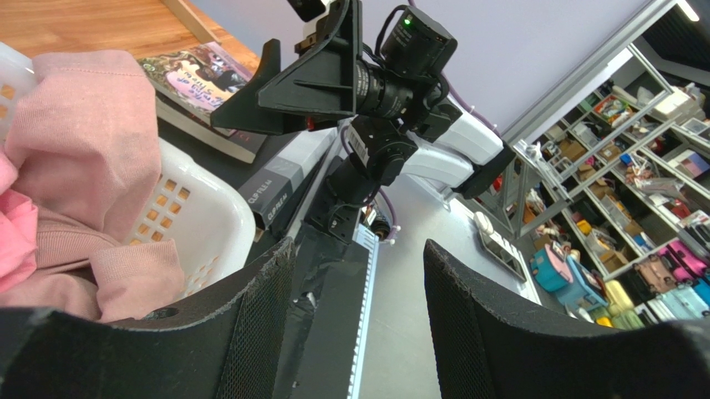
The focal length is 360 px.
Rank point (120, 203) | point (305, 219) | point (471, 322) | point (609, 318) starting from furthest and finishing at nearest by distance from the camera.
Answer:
point (609, 318) → point (305, 219) → point (120, 203) → point (471, 322)

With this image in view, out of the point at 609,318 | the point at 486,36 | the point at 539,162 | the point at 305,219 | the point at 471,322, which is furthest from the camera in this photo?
the point at 609,318

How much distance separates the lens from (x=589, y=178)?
15.282 ft

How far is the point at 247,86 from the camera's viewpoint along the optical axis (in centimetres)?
35.5

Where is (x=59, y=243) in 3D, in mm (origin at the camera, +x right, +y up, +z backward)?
(-179, -24, -213)

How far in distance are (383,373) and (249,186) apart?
246 millimetres

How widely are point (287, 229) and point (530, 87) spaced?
0.588 meters

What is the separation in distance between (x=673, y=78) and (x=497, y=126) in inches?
185.12

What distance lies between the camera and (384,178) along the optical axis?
0.478m

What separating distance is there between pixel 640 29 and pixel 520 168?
7.836 ft

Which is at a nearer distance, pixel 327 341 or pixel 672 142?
pixel 327 341

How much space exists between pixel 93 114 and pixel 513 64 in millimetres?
718

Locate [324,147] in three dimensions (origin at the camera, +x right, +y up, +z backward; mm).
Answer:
(-55, 88, -568)

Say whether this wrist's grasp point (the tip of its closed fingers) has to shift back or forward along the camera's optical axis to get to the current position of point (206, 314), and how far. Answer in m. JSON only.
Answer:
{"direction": "back", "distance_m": 0.076}

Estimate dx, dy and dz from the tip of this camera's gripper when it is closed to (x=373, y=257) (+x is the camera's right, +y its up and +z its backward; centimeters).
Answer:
(1.9, -5.7, -35.4)

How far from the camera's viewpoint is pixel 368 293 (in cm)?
44.6

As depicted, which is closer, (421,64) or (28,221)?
(28,221)

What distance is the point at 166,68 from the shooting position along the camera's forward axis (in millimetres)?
429

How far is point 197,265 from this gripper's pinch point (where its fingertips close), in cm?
14.7

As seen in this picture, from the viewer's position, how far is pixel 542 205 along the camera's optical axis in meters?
4.510

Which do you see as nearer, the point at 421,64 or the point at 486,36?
the point at 421,64

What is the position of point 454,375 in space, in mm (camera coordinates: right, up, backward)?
(26, -47, -99)

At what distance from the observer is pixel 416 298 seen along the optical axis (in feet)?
1.655

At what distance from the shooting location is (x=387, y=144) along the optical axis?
44.6 cm

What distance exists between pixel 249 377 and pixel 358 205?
1.453 ft

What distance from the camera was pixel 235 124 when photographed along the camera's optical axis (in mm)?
349

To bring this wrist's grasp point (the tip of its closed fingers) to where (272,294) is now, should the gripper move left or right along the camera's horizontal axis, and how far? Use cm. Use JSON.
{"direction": "left", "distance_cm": 2.6}
